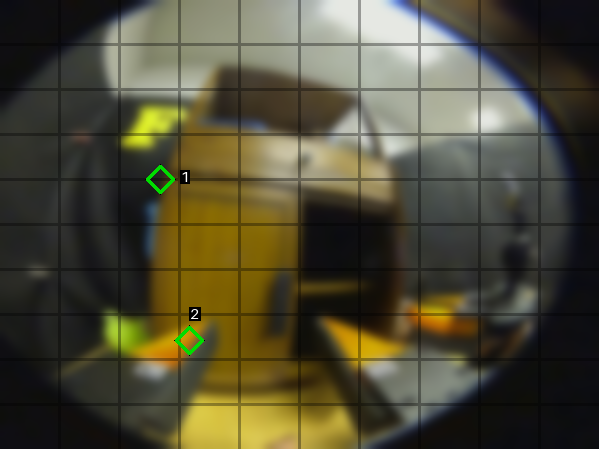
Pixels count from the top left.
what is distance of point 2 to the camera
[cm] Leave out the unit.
9.7

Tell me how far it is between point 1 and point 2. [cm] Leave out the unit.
84.4

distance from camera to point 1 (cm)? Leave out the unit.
68.6

